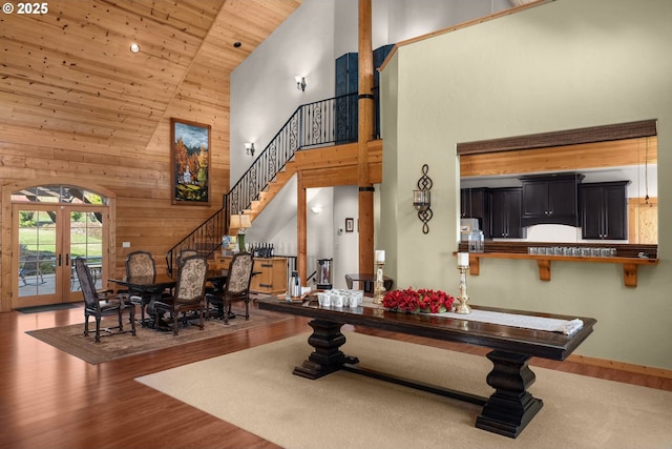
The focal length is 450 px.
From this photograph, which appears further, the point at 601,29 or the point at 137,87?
the point at 137,87

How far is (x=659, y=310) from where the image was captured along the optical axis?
447 cm

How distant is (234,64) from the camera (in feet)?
39.7

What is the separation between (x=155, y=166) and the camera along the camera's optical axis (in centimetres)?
1041

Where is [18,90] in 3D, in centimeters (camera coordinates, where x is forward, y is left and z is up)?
(756, 532, 223)

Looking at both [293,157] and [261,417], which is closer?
[261,417]

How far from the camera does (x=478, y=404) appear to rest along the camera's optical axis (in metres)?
3.60

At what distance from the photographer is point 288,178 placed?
9.45 metres

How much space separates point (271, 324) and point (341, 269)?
367cm

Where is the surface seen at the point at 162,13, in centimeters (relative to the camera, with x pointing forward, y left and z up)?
(755, 291, 353)

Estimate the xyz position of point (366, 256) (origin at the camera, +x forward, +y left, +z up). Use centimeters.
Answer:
(755, -52, -53)

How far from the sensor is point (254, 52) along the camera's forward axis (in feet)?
39.4

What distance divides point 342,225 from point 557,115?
19.4ft

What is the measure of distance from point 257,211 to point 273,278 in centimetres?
163

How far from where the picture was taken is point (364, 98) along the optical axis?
7.61 meters

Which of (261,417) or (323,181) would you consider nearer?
(261,417)

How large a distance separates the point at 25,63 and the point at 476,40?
6.87m

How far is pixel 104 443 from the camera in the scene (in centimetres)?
304

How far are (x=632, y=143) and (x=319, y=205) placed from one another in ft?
20.5

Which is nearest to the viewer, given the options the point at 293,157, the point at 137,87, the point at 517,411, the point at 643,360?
the point at 517,411

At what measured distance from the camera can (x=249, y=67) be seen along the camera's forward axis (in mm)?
11977

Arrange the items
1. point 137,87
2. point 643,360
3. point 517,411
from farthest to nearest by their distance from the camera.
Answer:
point 137,87, point 643,360, point 517,411

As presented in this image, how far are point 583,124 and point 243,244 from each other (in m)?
6.42
